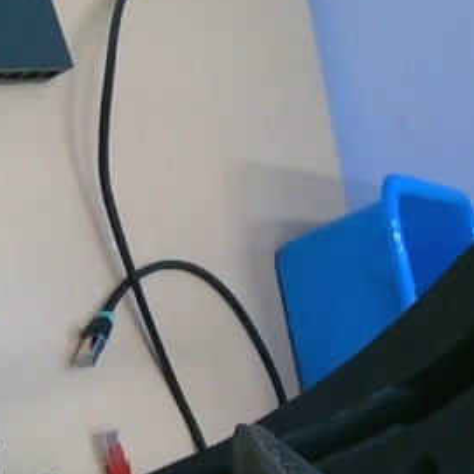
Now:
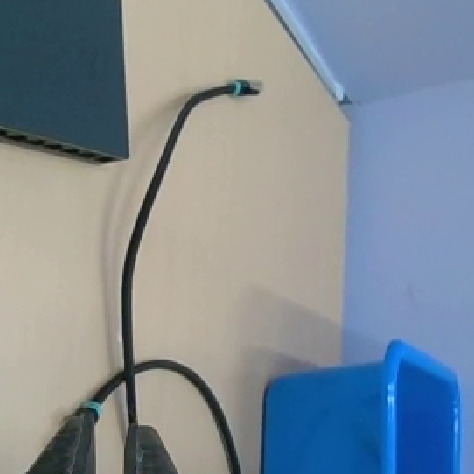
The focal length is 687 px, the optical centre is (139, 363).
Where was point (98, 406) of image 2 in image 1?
[110, 314]
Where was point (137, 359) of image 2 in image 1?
[137, 264]
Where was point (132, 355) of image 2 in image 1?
[131, 260]
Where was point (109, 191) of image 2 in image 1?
[65, 104]
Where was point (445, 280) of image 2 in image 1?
[435, 101]
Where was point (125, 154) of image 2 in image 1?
[68, 64]
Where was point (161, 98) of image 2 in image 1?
out of view
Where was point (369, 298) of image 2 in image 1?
[364, 141]
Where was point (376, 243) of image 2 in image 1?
[358, 83]
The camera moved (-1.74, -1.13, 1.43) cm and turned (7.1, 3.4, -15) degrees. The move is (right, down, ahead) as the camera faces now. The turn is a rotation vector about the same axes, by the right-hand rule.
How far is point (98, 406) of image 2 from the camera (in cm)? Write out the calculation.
Match in image 1: (110, 314)
Lens distortion: small
Without the rotation = (110, 314) rotated by (-7.1, -3.4, 15) degrees = (72, 387)
Shift in x = 72 - 98 = -26 px
Pixels from centre = 72 - 139 = -67 px
Depth = (focal length * move right - pixels from centre * move ahead) / shift = (687 * (-1.74) - (-67) * 1.43) / (-26) = (-1195.38 - (-95.81)) / (-26) = -1099.57 / (-26) = 42.3 cm
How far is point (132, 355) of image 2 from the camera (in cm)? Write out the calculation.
Match in image 1: (131, 260)
Lens distortion: small
Without the rotation = (131, 260) rotated by (-7.1, -3.4, 15) degrees = (107, 341)
Shift in x = 107 - 132 = -25 px
Pixels from centre = 107 - 139 = -32 px
Depth = (focal length * move right - pixels from centre * move ahead) / shift = (687 * (-1.74) - (-32) * 1.43) / (-25) = (-1195.38 - (-45.76)) / (-25) = -1149.62 / (-25) = 46.0 cm
